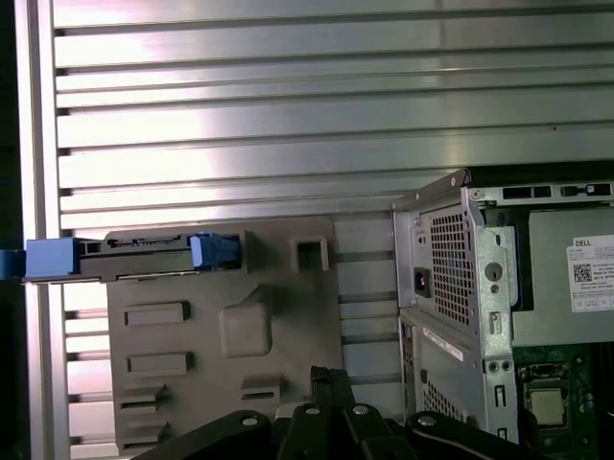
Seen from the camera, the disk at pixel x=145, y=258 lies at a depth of 21.1 cm.
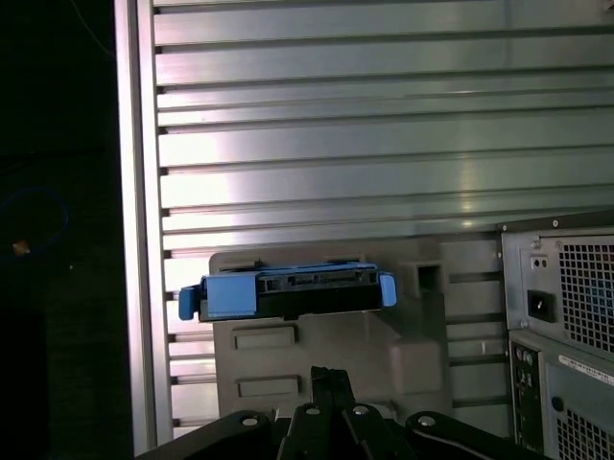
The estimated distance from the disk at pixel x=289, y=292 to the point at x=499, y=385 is 27.2 cm.
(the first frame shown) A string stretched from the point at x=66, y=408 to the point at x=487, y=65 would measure 53.3 cm.
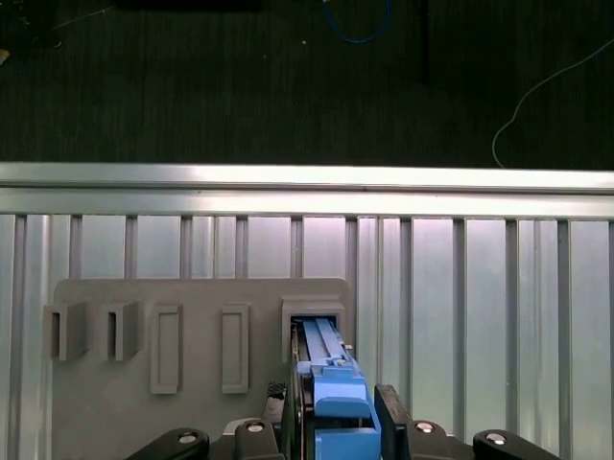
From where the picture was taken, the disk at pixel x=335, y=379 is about 12.5 cm away.
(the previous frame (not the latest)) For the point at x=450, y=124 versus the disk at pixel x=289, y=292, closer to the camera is the disk at pixel x=289, y=292.
